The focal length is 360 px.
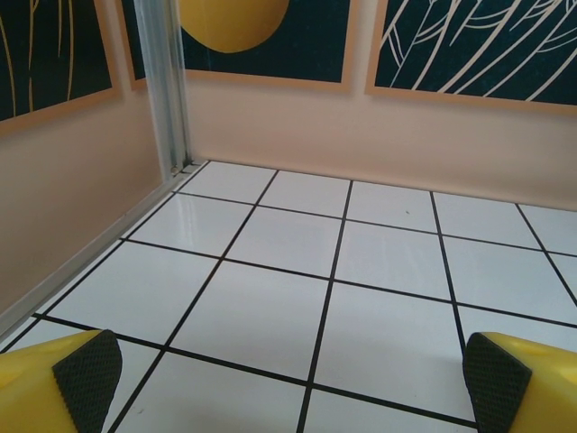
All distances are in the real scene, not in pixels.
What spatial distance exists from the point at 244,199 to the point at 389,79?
0.749ft

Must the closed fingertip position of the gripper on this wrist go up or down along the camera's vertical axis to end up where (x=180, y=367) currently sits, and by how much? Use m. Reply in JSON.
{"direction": "down", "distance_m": 0.061}

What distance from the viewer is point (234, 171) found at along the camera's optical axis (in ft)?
1.562

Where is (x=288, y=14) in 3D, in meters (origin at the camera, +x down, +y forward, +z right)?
(-0.245, 0.426, 0.001)

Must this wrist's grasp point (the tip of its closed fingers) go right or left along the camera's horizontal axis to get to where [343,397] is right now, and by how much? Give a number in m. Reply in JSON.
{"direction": "right", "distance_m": 0.033}

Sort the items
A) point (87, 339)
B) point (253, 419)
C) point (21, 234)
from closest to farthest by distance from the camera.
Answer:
point (87, 339), point (253, 419), point (21, 234)

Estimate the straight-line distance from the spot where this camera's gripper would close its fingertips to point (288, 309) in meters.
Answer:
0.182

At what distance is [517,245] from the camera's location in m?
0.355

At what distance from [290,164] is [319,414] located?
36.8cm

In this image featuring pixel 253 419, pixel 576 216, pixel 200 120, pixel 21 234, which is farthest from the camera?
pixel 200 120

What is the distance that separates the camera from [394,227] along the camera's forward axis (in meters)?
0.376

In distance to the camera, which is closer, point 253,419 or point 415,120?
point 253,419

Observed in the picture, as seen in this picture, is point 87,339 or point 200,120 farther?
point 200,120

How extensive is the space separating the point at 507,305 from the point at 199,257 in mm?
261

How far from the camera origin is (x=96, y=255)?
0.318 m

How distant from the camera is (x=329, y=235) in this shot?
0.359 metres

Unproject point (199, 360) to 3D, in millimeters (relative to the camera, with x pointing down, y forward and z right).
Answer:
(93, 232, -57)

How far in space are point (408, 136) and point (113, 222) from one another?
38.7cm

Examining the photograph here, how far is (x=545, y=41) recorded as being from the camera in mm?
378

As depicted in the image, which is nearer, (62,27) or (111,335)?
(111,335)

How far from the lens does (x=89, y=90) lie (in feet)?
1.239

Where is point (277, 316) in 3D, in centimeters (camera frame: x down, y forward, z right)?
(7.3, 26.7, -0.7)

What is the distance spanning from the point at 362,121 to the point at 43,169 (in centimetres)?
36.2

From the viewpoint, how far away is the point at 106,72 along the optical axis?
0.399 meters

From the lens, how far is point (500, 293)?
29.6 centimetres

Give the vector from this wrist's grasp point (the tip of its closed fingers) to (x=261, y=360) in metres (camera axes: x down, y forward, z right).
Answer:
(0.059, 0.141, -0.018)

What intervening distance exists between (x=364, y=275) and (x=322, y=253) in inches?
1.81
